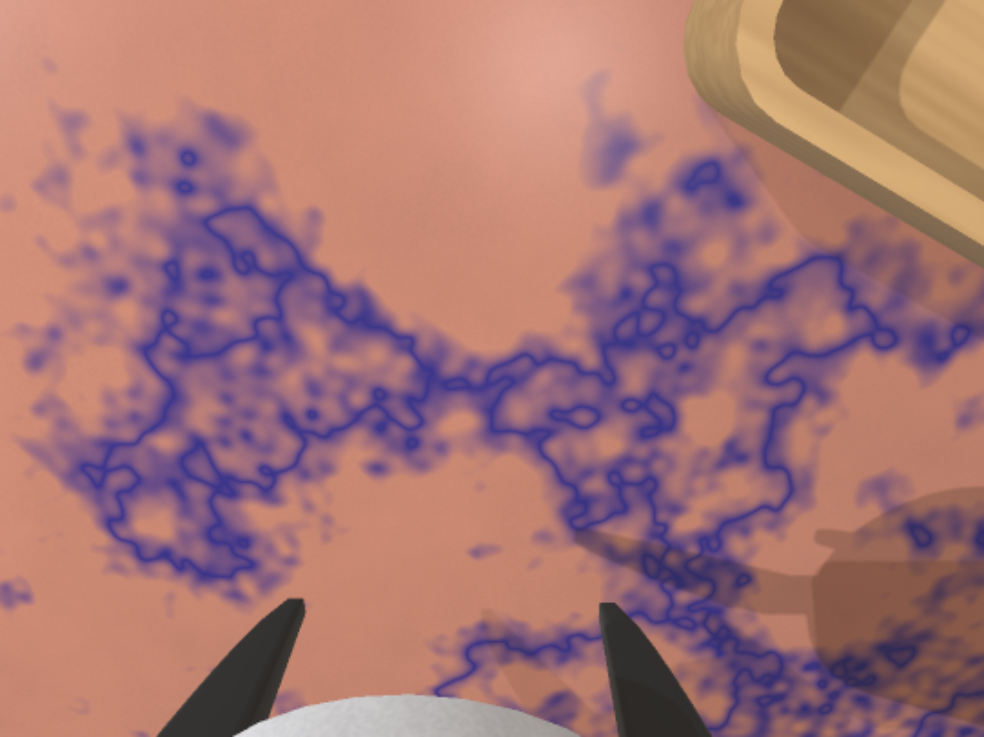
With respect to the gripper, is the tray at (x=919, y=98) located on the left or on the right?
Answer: Pretty sure it's right.
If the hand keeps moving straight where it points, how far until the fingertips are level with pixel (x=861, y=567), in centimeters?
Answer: 6.3 centimeters along the approach axis.
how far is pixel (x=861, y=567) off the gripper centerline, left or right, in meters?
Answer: Close to 0.117 meters right.
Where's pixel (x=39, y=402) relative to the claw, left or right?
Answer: Pixel (x=39, y=402)? left.
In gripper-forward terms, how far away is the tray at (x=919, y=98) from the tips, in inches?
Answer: Looks like 2.3 inches.
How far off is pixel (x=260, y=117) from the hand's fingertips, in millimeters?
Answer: About 115 millimeters from pixel (x=260, y=117).
